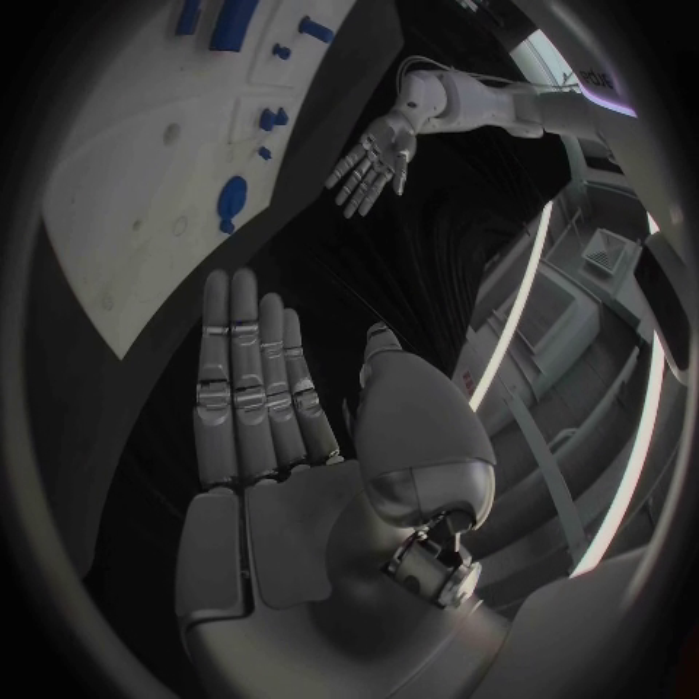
- Q: distance between the surface at (455, 310) and the surface at (495, 206), in cm?
- Straight line: 70.4 centimetres.
- Depth to the surface at (417, 324), please. I need it in cm.
- Roughly 113.1 centimetres from the viewpoint.
- Give me the range from the camera to the surface at (280, 220). I need it in cm.
- The surface at (280, 220) sits about 51.8 centimetres away.
- what depth is the surface at (204, 168) at
I need it in cm.
- It's 16.1 centimetres away.
- Looking at this photo, what's the depth of the surface at (460, 254), in cm?
- It's roughly 126.0 centimetres from the lens.
